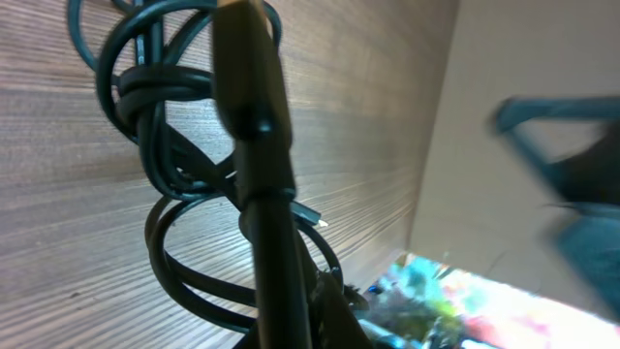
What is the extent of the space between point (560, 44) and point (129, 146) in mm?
890

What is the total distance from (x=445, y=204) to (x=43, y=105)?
0.892 m

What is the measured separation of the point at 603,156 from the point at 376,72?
37.9 cm

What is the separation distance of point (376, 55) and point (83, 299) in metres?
0.465

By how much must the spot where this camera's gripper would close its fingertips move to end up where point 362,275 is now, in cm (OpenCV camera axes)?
(11.4, 18.3, 58.3)

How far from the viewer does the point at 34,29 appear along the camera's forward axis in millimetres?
163

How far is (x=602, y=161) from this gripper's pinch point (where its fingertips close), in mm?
170

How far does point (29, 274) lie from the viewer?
0.611 ft

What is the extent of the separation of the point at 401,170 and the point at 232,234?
508 mm

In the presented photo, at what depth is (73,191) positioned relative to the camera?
19.5 cm

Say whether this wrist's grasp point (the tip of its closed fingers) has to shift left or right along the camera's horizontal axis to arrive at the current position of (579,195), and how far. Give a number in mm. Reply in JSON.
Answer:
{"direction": "right", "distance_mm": 147}

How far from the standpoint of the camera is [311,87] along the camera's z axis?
372 millimetres

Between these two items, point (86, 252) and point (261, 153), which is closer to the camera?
point (261, 153)

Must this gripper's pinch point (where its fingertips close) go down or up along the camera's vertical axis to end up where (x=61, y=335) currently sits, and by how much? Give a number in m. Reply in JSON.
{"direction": "down", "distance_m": 0.074}

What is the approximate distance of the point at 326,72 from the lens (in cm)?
39.1

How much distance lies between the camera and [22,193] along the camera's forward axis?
0.574ft

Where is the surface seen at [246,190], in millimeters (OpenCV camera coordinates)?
(-13, 3, 66)

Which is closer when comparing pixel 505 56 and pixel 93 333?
pixel 93 333

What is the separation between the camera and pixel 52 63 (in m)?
0.172

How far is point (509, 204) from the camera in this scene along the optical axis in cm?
79.4

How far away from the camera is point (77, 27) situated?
178 millimetres

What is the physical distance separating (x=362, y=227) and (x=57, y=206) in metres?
0.501

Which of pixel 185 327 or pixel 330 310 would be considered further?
pixel 185 327

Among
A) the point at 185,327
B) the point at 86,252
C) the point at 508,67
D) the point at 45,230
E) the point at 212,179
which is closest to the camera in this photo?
the point at 212,179

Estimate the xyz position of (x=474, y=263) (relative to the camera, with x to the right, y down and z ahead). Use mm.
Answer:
(450, 241, 858)

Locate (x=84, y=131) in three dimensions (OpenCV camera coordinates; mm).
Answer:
(-140, -27, 192)

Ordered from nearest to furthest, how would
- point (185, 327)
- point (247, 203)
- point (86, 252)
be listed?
point (247, 203)
point (86, 252)
point (185, 327)
